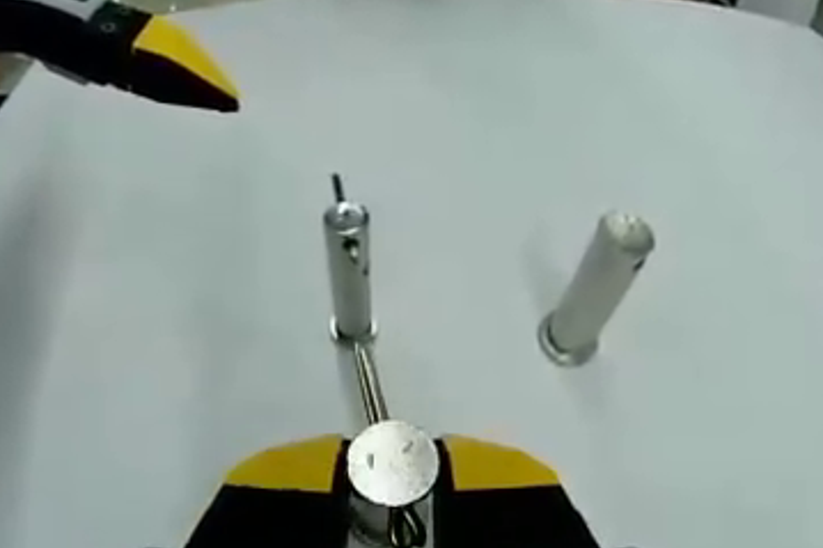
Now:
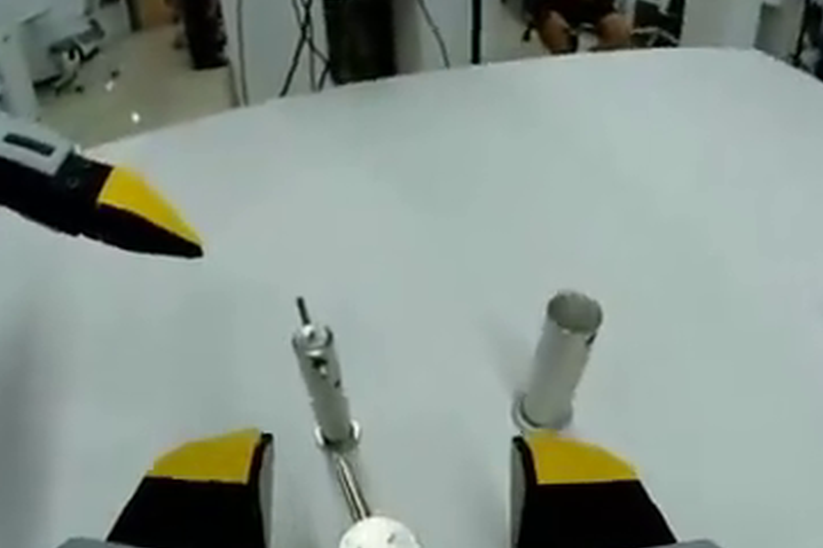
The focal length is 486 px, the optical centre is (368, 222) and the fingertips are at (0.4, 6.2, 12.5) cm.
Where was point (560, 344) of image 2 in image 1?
[605, 263]
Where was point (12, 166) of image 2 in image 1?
[44, 10]
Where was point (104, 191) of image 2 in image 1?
[141, 37]
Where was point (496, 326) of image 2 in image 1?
[532, 241]
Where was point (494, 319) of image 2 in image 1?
[530, 233]
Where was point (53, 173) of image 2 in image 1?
[88, 18]
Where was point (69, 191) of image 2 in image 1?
[104, 35]
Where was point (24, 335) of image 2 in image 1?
[36, 204]
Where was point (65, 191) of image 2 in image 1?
[99, 35]
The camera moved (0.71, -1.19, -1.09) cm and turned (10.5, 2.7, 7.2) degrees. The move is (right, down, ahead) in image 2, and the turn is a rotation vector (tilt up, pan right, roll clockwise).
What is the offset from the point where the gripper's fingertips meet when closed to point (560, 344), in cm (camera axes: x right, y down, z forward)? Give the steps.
Match in image 1: (605, 263)
Lens distortion: too large to triangulate
Estimated depth ~ 15.0 cm
Right of the camera ~ 6.4 cm
Down from the camera ~ 4.1 cm
From the fingertips = (right, down, depth) - fingertips = (6.4, 4.1, 15.0) - (0.4, 6.2, 12.5) = (6.0, -2.1, 2.5) cm
Would closing now pinch that exact spot? no
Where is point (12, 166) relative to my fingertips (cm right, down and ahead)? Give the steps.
Match in image 1: (44, 10)
Lens distortion: too large to triangulate
Estimated depth ~ 15.2 cm
Right of the camera ~ -14.0 cm
Down from the camera ~ -2.2 cm
From the fingertips = (right, down, depth) - fingertips = (-14.0, -2.2, 15.2) - (0.4, 6.2, 12.5) = (-14.4, -8.4, 2.7) cm
Would closing now pinch that exact spot? no
